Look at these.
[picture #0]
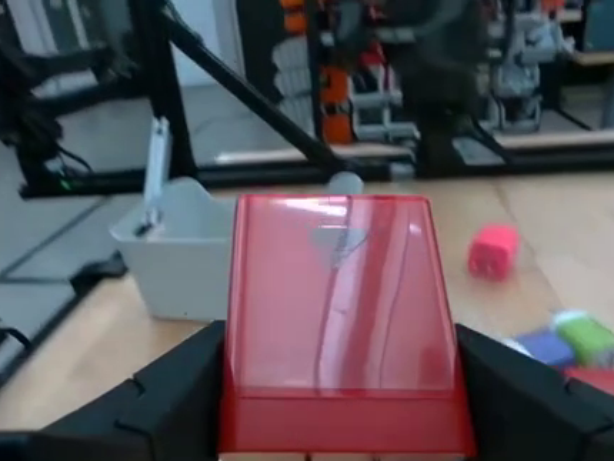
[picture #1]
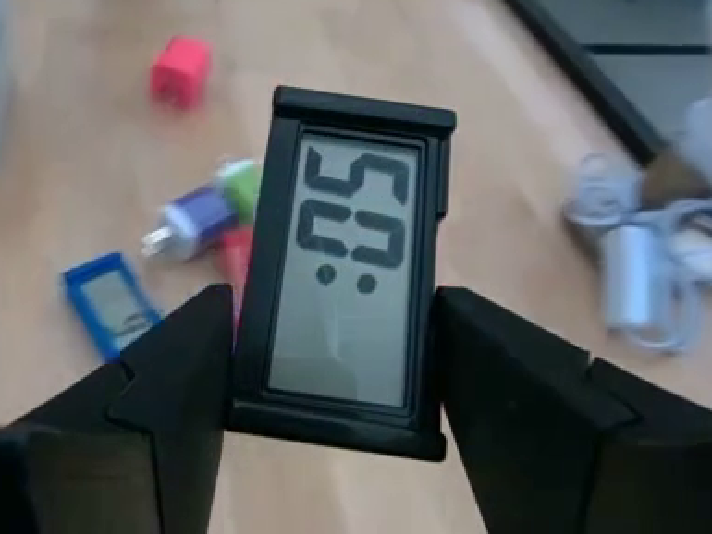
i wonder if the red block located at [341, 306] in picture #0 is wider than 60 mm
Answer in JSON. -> {"answer": false}
